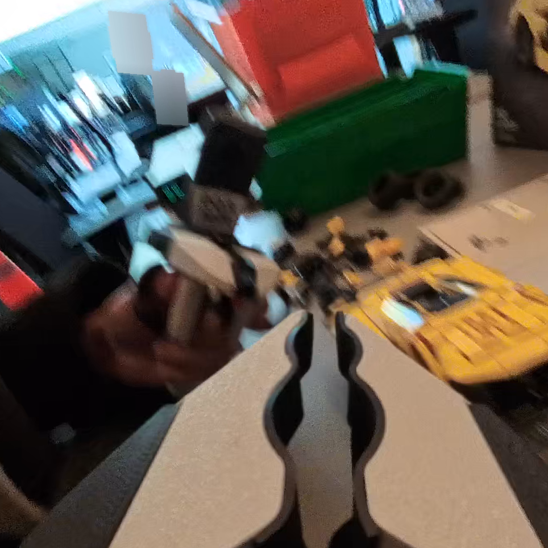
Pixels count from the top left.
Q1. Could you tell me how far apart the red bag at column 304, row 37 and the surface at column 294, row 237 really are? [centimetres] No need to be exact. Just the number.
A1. 65

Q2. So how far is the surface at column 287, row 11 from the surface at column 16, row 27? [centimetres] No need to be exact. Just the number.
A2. 559

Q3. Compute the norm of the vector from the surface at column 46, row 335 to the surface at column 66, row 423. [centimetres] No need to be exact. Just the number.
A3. 8

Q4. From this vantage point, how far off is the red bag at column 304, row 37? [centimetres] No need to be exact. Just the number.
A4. 110

